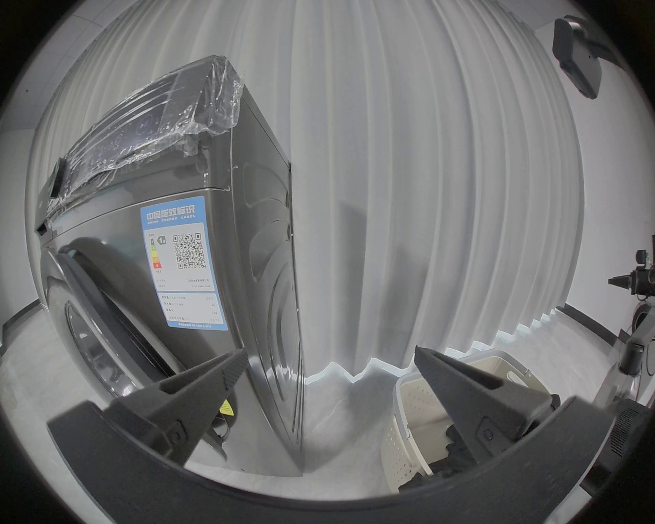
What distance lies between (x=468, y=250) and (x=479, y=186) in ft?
0.80

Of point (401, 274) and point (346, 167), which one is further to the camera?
point (401, 274)

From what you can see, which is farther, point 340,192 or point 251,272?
point 340,192

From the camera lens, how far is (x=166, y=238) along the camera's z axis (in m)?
0.11

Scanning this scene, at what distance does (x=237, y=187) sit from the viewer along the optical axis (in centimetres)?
14.2

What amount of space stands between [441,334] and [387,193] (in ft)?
2.13

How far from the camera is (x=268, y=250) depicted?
0.26m

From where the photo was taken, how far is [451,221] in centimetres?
58.2

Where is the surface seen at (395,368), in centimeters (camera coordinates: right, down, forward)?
(32.3, 50.8, 73.6)

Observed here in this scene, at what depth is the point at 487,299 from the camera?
640 millimetres

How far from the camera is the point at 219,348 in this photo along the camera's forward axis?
142 mm

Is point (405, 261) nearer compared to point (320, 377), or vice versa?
point (405, 261)

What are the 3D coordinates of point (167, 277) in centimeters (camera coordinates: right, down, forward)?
(-13.5, 1.4, 11.8)

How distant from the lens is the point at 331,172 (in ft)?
1.77

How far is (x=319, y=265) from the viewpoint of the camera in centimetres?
60.0

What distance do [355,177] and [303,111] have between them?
0.833 ft

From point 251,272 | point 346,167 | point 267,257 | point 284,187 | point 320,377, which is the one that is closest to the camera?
point 251,272

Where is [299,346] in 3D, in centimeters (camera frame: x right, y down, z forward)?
(-9.4, 28.4, 56.1)

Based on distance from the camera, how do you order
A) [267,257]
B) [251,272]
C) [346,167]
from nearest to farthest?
[251,272] → [267,257] → [346,167]

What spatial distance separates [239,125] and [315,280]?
512 mm

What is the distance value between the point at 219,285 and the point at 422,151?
0.65 metres

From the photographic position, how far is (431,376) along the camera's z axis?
2.95 inches

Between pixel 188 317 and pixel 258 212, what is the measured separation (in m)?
0.14
